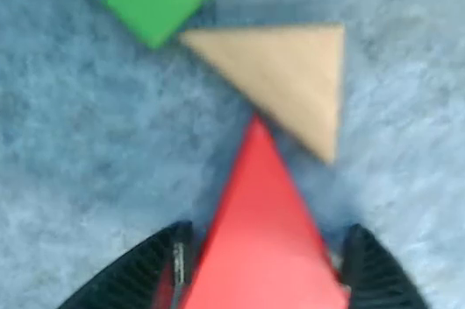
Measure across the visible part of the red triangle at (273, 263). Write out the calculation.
Actual span ~ 4.2 cm
Edges: (208, 238), (341, 289)
Span in the image = sqrt((341 - 208)**2 + (289 - 238)**2) = 142 px
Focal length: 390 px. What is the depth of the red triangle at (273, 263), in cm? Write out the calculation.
Distance = focal length * actual span / span in the image = 390 * 4.2 / 142 = 11.5 cm
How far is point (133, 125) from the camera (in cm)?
10.4
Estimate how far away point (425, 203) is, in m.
0.110
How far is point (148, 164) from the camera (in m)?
0.110
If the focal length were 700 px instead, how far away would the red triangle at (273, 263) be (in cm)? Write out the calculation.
Distance = focal length * actual span / span in the image = 700 * 4.2 / 142 = 20.7 cm
